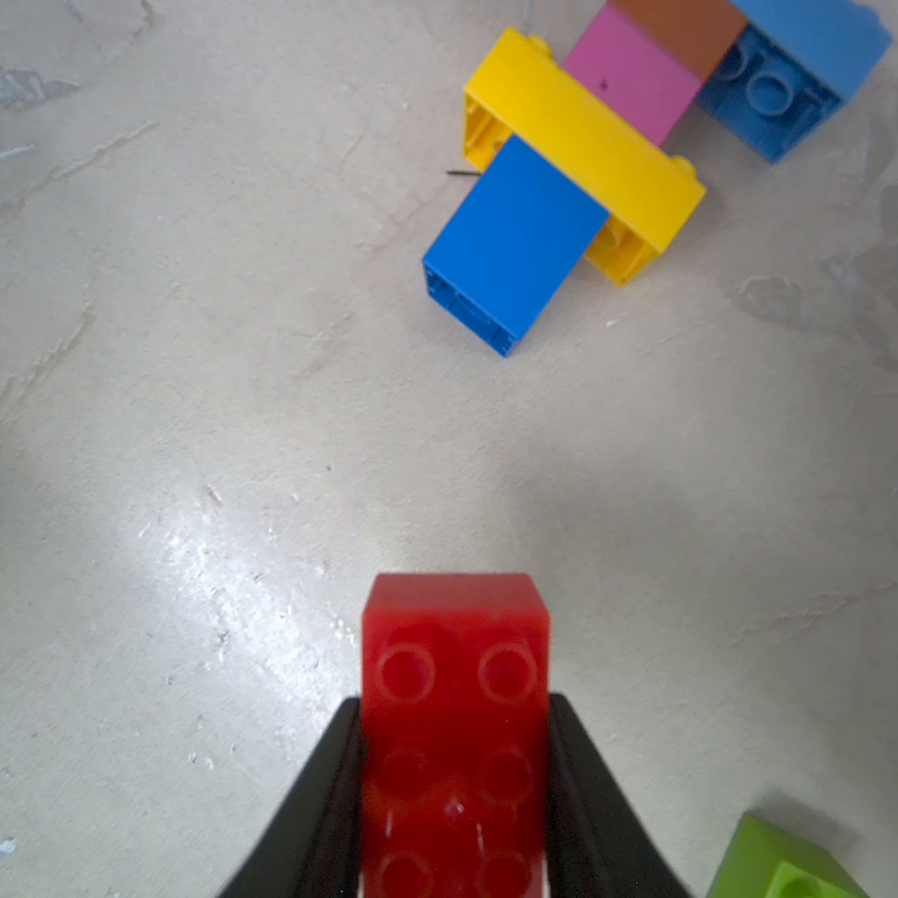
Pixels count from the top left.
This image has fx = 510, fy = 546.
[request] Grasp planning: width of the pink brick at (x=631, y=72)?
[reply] About 0.7 inches
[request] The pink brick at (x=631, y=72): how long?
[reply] About 1.2 inches
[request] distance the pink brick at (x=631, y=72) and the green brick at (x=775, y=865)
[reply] About 8.1 inches
